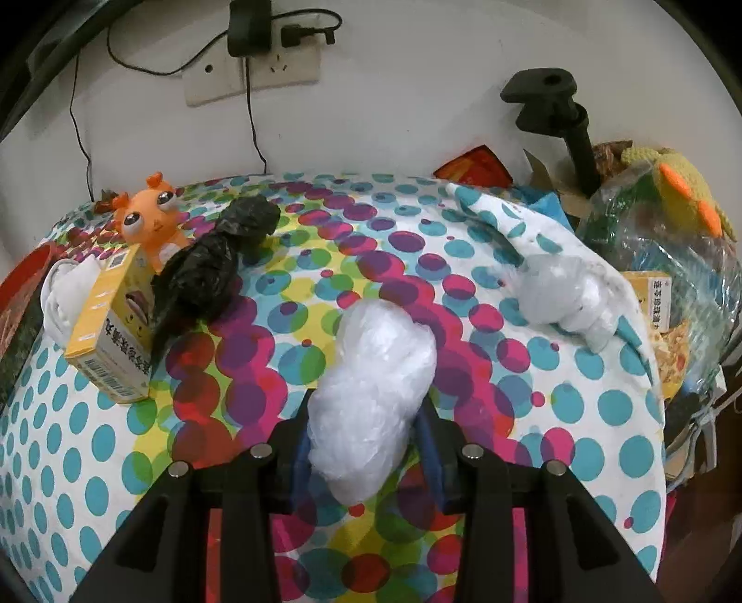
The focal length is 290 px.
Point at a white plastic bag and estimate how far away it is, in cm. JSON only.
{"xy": [364, 405], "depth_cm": 8.7}
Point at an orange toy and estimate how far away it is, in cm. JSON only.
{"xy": [145, 218], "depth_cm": 14.7}
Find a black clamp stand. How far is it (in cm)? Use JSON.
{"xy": [550, 109], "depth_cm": 17.8}
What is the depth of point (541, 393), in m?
0.129
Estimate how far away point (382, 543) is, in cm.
8.8
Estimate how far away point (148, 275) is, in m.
0.143
